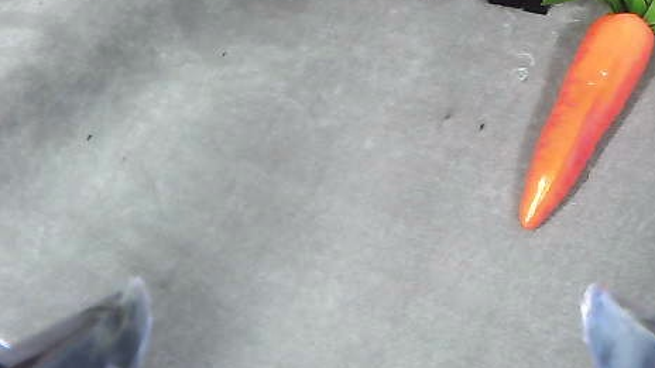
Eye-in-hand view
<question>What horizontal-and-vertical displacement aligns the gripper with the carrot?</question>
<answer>13.8 cm to the right and 0.5 cm up in the tool frame.</answer>
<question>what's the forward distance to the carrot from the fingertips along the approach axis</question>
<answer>Roughly 25.0 cm ahead of the tips.</answer>
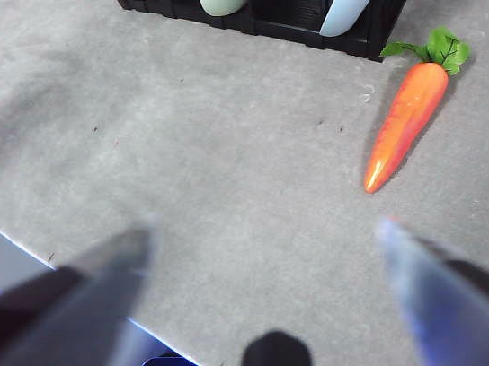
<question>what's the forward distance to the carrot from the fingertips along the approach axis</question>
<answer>Roughly 26.0 cm ahead of the tips.</answer>
